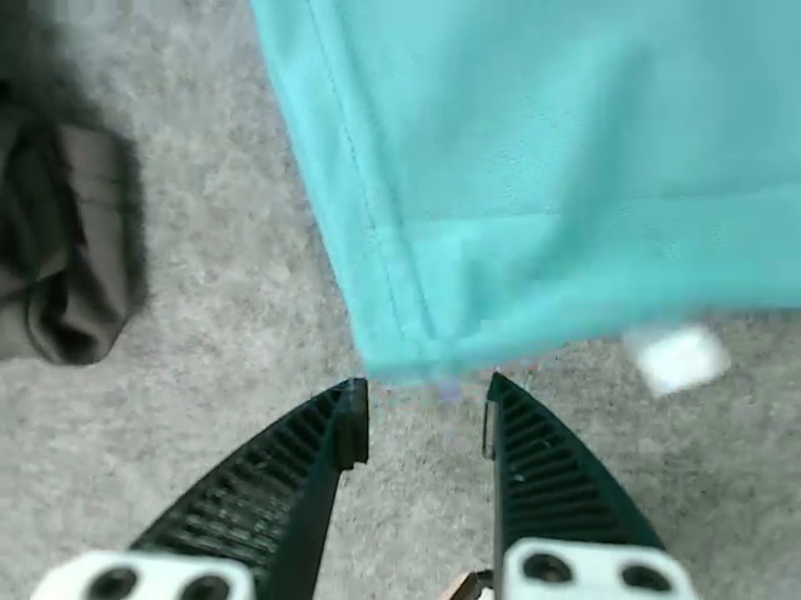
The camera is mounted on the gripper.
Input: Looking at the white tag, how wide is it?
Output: Probably around 2.4 cm.
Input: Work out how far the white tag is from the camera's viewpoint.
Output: It's about 16.4 cm away.
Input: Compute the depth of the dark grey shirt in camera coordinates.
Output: It's about 14.9 cm away.
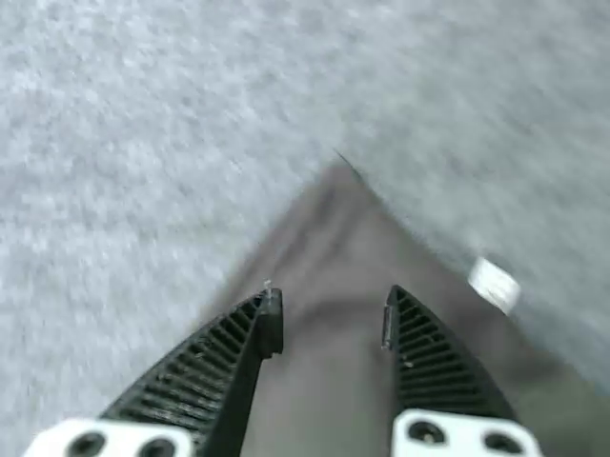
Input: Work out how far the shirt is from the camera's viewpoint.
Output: It's about 16.9 cm away.
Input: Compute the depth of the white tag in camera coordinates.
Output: It's about 16.9 cm away.
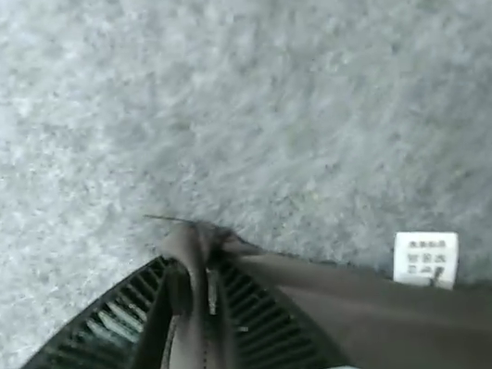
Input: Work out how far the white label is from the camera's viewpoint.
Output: It's about 11.5 cm away.
